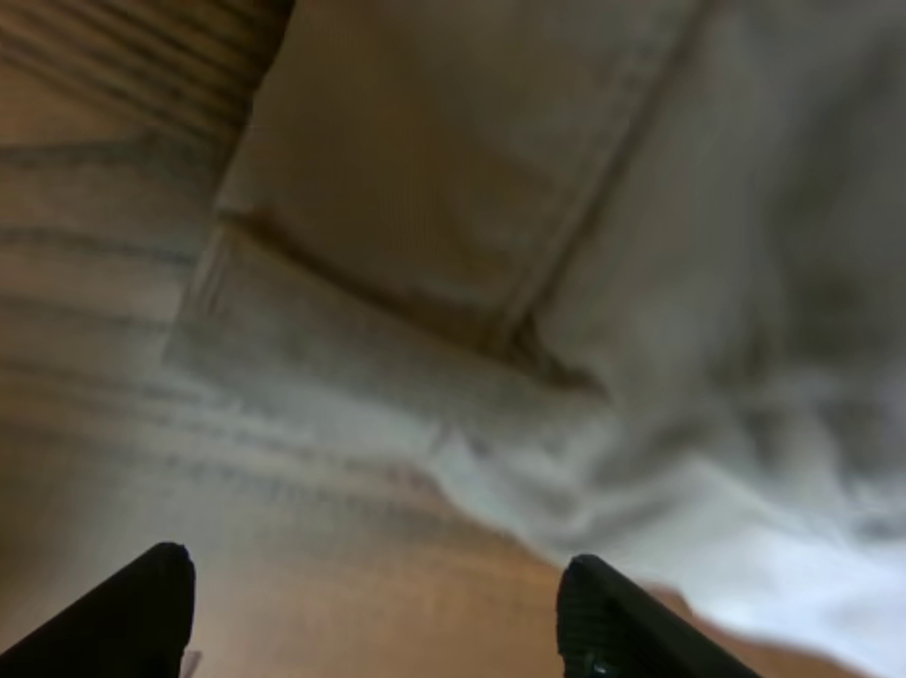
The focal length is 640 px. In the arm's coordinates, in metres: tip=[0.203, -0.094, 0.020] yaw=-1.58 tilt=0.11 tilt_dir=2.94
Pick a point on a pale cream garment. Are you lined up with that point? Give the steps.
Pale cream garment: at (603, 267)
Going straight down, the gripper lands at: (380, 450)
Gap right in the picture ≈ 0.034 m
Gap up in the picture ≈ 0.037 m
Picture right, in the arm's axes = (cos(yaw), sin(yaw)) = (cos(-1.58), sin(-1.58)) = (-0.009, -1.000)
Picture up, in the arm's axes = (-sin(yaw), cos(yaw)) = (1.000, -0.009)
Move = gap right × picture right + gap up × picture up = 0.034 × (-0.009, -1.000) + 0.037 × (1.000, -0.009) = (0.037, -0.034) m
Target = tip + move = (0.203, -0.094) + (0.037, -0.034) = (0.240, -0.128) m
Length of the move = √(0.037² + (-0.034)²) = 0.050 m
Lined up (within 0.02 m)? 0.050 ≥ 0.02, so no
